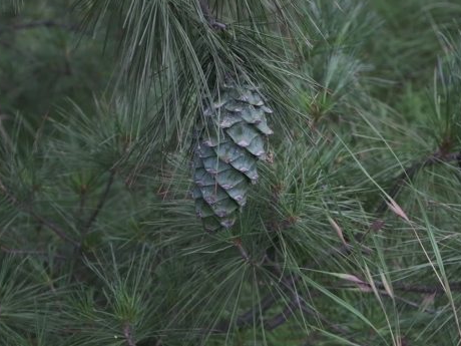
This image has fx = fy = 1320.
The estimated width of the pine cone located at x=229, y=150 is fifty-nine millimetres.
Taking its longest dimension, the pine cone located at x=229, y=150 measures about one hundred eighteen millimetres.
